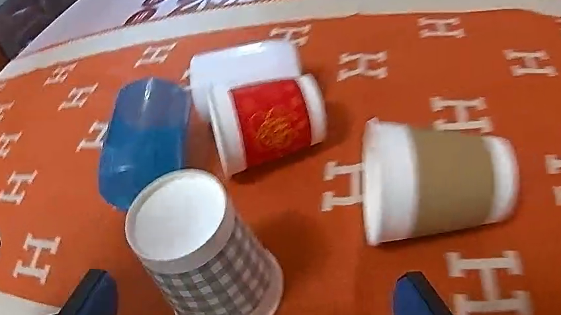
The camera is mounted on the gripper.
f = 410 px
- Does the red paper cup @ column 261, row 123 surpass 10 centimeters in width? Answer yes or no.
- No.
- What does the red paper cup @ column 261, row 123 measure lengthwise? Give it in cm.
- Approximately 8.2 centimeters.
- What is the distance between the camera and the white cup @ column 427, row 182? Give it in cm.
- Approximately 20.5 centimeters.
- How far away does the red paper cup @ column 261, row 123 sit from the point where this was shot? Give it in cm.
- Approximately 28.1 centimeters.
